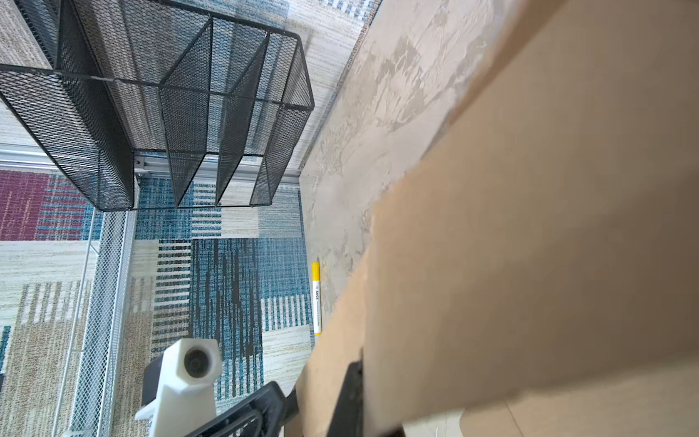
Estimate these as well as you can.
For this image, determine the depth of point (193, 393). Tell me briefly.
20.4 centimetres, roughly.
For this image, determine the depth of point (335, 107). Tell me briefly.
52.6 centimetres, roughly.
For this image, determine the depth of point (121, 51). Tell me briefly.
43.5 centimetres, roughly.
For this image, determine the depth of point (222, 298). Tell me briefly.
65.6 centimetres, roughly.
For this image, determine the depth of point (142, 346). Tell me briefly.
57.5 centimetres, roughly.
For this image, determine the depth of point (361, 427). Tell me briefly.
7.0 centimetres, roughly.
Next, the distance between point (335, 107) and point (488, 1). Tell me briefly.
About 33.0 centimetres, straight-line.
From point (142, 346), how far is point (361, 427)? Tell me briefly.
About 67.7 centimetres apart.
